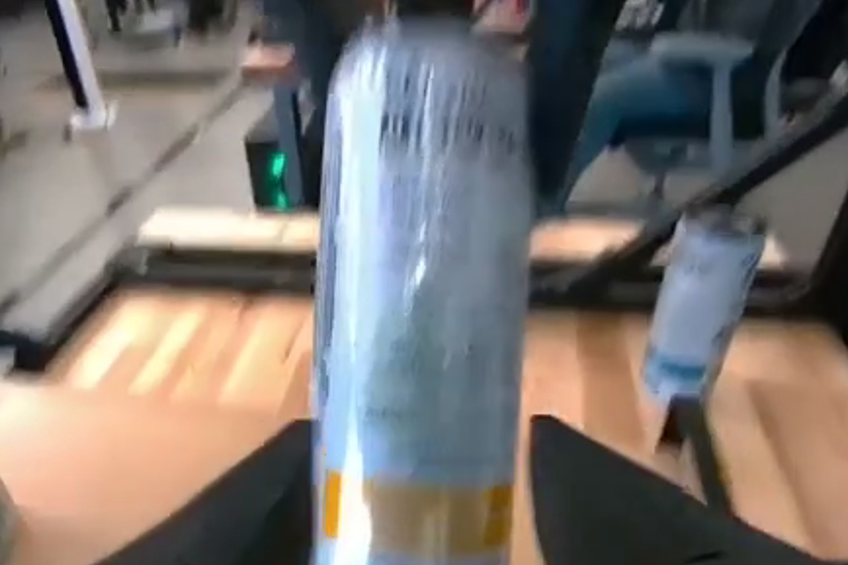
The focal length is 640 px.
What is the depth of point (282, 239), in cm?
76.4
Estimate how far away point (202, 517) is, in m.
0.07
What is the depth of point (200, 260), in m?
0.74
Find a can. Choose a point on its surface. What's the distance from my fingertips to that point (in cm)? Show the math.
Where the fingertips would meet: at (420, 452), depth ≈ 11.0 cm
Can: at (720, 237), depth ≈ 42.4 cm
Ahead = object depth − fingertip depth = 42.4 − 11.0 = 31.4 cm
Right of the fingertips ≈ 23.2 cm
Down from the fingertips ≈ -8.9 cm
Straight-line distance = √(ahead² + right² + down²) = √(31.4² + 23.2² + (-8.9)²) = 40.0 cm
